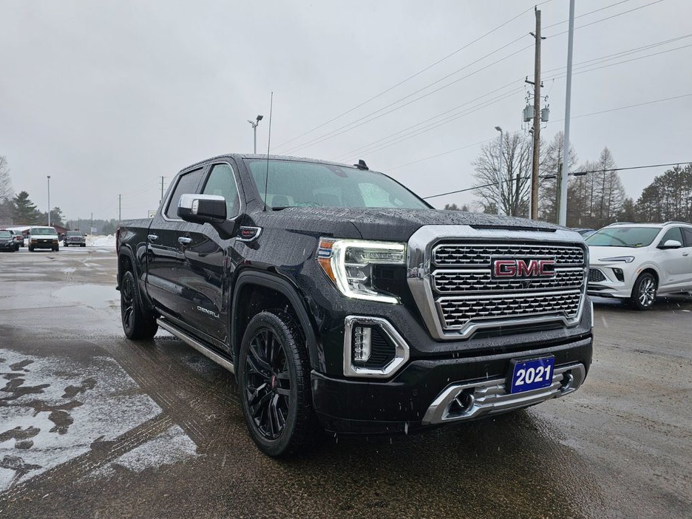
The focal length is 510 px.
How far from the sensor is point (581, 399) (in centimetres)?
407

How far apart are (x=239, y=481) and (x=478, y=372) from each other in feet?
4.33

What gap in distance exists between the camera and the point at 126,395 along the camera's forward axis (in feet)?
12.7

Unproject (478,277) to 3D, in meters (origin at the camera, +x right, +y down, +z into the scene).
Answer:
(0.64, 0.09, 2.49)

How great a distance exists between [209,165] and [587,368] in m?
3.21

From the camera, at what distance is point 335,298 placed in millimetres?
2368

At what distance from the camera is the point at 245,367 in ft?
10.1

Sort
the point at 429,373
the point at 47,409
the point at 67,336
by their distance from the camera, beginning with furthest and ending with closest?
the point at 67,336
the point at 47,409
the point at 429,373

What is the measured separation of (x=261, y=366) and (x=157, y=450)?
0.76 meters

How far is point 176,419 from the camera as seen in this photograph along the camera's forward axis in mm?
3386

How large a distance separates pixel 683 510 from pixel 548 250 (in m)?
1.38

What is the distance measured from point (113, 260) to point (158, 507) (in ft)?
74.7

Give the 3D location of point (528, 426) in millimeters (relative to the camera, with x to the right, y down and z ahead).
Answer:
(1214, 1117, 3425)

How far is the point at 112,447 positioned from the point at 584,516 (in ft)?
8.22

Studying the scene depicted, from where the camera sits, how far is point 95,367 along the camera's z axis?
4.65 m

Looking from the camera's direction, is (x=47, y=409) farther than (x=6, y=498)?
Yes

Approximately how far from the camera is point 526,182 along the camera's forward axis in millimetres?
52520

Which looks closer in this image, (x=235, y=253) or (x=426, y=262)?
(x=426, y=262)

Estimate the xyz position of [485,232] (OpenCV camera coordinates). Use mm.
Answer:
(688, -133, 2545)

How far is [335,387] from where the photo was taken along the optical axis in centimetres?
236

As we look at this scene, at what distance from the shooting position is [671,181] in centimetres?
6149

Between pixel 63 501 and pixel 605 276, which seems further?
pixel 605 276

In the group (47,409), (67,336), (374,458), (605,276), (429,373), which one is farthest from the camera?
(605,276)
